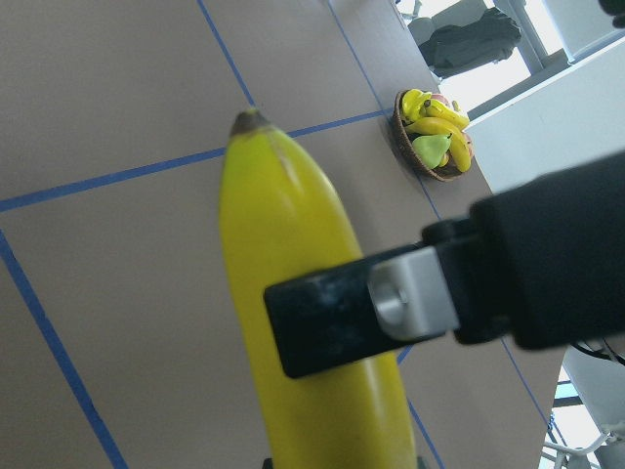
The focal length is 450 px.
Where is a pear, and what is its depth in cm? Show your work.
Pixel: (431, 147)
Endpoints: (431, 136), (433, 168)
Span in the image = √((433 - 431)² + (168 - 136)²) = 32 px
True span ≈ 6.9 cm
Depth = focal length · true span / span in the image = 450 · 6.9 / 32 = 97.0 cm
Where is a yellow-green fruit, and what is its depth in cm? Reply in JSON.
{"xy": [342, 417], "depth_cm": 12.8}
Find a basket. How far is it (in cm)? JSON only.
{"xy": [447, 173], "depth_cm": 105.3}
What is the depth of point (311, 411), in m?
0.128
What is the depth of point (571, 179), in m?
0.093
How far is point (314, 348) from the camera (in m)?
0.115
